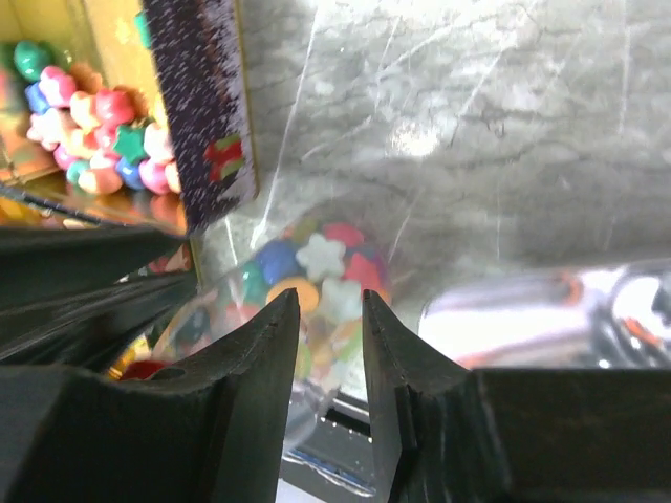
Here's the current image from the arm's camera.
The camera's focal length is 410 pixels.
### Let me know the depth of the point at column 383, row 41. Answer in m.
The point at column 383, row 41 is at a depth of 0.170 m.

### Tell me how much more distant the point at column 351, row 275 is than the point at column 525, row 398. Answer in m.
The difference in camera distance, the point at column 351, row 275 minus the point at column 525, row 398, is 0.160 m.

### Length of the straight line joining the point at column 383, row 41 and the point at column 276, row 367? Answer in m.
Measured in 3D, the distance from the point at column 383, row 41 to the point at column 276, row 367 is 0.137 m.

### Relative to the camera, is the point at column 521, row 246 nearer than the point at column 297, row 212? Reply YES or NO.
YES

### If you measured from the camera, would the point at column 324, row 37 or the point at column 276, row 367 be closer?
Looking at the point at column 324, row 37 and the point at column 276, row 367, the camera sits closer to the point at column 276, row 367.

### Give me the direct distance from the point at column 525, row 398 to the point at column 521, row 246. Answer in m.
In the real scene, the point at column 525, row 398 and the point at column 521, row 246 are separated by 0.167 m, point to point.

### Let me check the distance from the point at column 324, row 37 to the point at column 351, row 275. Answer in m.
distance from the point at column 324, row 37 to the point at column 351, row 275 is roughly 0.107 m

